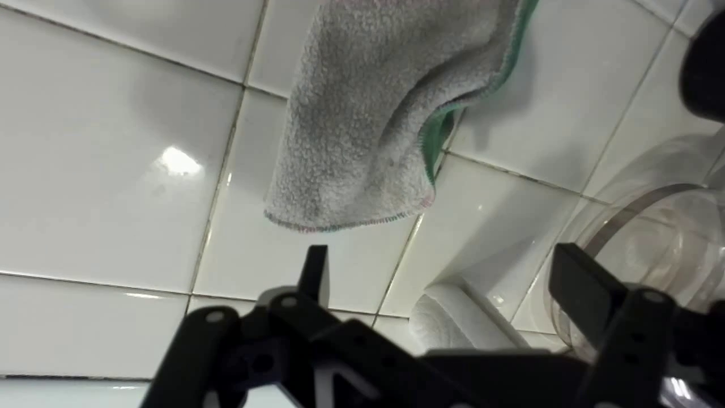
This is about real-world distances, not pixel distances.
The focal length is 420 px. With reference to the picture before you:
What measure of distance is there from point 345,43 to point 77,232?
0.484 ft

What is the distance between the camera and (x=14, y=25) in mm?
151

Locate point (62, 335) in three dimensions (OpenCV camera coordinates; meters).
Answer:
(-0.150, 0.063, 0.205)

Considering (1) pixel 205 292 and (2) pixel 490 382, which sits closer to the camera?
(2) pixel 490 382

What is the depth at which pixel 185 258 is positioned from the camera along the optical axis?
208 millimetres

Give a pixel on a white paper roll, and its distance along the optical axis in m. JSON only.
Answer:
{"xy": [453, 314], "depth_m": 0.243}

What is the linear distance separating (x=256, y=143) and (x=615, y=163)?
0.759ft

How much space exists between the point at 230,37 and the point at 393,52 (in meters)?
0.07

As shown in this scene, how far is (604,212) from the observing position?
11.12 inches

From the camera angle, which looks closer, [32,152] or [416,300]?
[32,152]

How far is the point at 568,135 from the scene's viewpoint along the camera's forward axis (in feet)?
0.83

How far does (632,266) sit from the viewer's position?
31.7cm

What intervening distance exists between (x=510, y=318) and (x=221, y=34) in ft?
0.87

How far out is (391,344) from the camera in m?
0.09

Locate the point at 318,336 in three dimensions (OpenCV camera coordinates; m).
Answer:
(-0.011, 0.029, 0.094)

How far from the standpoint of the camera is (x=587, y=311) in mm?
135

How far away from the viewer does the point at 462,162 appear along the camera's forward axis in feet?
0.78

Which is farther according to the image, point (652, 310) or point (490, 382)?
point (652, 310)
